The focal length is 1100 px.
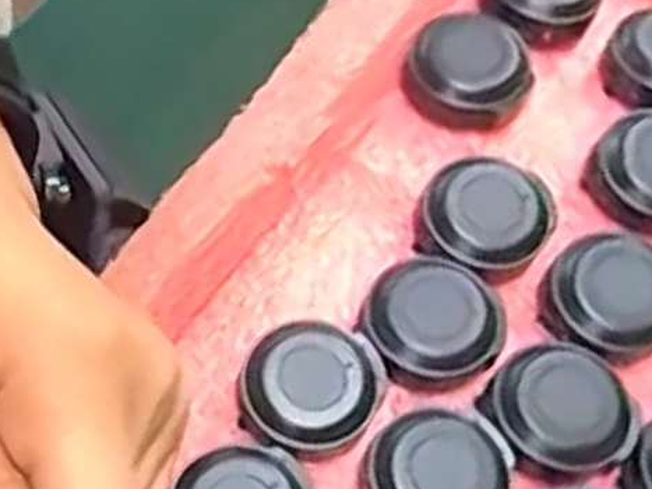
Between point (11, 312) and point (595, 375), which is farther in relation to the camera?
point (595, 375)

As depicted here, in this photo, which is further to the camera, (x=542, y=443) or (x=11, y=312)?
(x=542, y=443)

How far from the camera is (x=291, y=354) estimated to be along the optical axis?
234 mm

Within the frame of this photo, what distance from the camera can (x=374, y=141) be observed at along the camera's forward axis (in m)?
0.279

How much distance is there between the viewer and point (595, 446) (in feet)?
0.781

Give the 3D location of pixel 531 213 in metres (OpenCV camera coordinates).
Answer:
(0.045, -0.006, 0.263)

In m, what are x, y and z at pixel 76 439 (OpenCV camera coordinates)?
(-0.040, 0.031, 0.171)

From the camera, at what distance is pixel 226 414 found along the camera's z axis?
9.52 inches

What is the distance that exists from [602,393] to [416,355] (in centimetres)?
3.9

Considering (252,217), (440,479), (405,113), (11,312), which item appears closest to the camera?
(11,312)

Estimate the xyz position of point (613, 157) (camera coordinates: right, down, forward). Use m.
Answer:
(0.066, -0.020, 0.276)

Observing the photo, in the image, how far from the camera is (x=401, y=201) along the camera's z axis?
0.897 ft

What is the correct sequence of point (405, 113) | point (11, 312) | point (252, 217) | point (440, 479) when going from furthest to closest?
point (405, 113)
point (252, 217)
point (440, 479)
point (11, 312)

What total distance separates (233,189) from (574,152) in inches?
3.56

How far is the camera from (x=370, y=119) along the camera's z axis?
282mm

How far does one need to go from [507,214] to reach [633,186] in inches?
1.27

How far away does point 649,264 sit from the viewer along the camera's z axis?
260 millimetres

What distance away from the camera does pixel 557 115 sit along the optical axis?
0.297 meters

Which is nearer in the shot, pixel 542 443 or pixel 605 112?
pixel 542 443

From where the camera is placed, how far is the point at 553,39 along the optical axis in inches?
11.93

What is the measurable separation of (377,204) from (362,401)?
0.057m

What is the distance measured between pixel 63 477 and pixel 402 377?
0.095 meters

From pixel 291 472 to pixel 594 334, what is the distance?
7.6 cm
